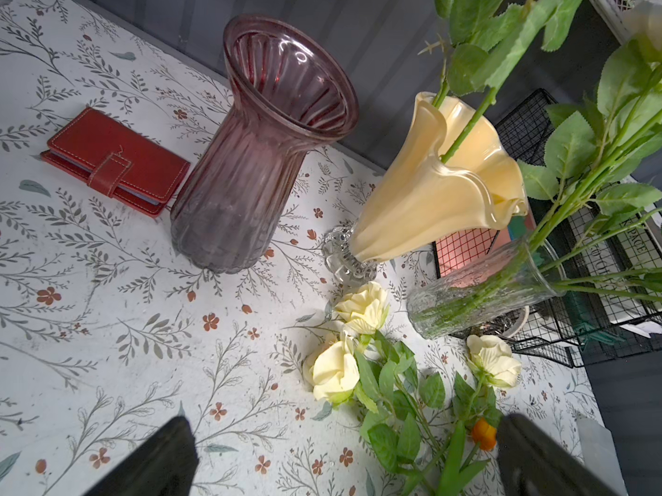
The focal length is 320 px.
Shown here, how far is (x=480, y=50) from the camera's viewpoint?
22.6 cm

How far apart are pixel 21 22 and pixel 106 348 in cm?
34.7

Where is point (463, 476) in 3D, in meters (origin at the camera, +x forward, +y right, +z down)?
(0.369, 0.160, 0.256)

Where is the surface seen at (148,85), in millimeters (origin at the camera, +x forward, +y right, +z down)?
(405, -225, -190)

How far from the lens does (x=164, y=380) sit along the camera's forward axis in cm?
28.2

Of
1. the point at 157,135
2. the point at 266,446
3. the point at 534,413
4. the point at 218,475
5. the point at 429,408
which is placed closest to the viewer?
the point at 218,475

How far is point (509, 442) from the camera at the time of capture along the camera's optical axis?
85mm

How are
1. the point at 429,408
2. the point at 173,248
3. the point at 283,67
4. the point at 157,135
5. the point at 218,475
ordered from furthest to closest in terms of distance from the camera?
the point at 429,408 → the point at 157,135 → the point at 173,248 → the point at 218,475 → the point at 283,67

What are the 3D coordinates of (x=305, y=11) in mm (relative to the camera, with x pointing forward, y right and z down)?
(431, -33, -298)

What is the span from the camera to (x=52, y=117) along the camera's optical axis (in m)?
0.330

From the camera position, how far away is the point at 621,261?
0.498 m

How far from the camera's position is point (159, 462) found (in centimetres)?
7.9

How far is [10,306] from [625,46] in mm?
525

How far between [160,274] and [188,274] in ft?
0.083

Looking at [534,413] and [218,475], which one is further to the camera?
[534,413]

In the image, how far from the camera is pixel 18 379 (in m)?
0.238

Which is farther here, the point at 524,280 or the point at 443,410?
the point at 443,410

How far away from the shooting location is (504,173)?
1.072ft

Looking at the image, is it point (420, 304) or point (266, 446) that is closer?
point (266, 446)

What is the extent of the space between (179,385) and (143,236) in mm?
142

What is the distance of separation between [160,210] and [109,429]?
0.188 m

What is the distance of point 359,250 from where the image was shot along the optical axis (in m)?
0.406

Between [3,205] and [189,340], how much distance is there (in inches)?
7.31
